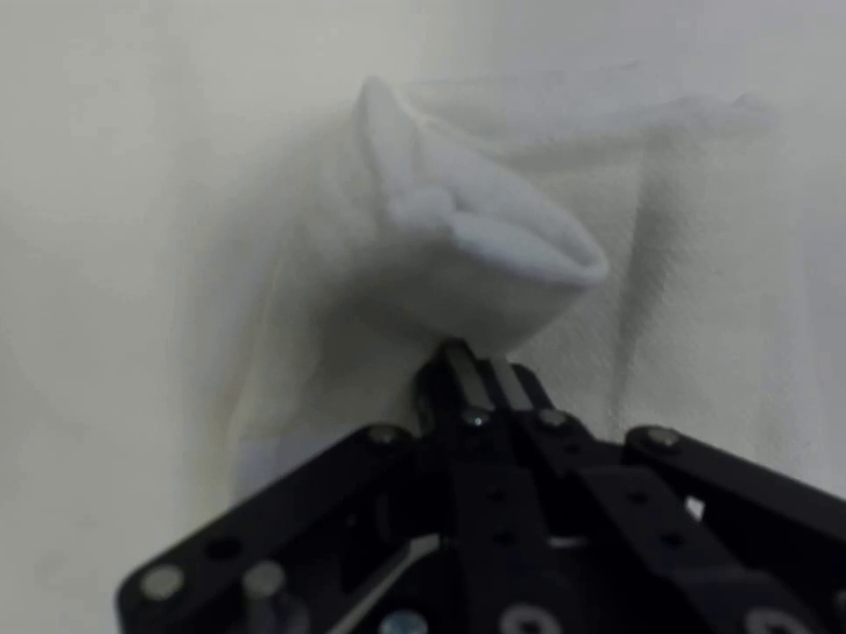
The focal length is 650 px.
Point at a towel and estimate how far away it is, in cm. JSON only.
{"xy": [545, 221], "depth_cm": 15.9}
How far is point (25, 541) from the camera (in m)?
0.21
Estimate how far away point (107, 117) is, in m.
0.18
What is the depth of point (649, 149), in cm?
16.2
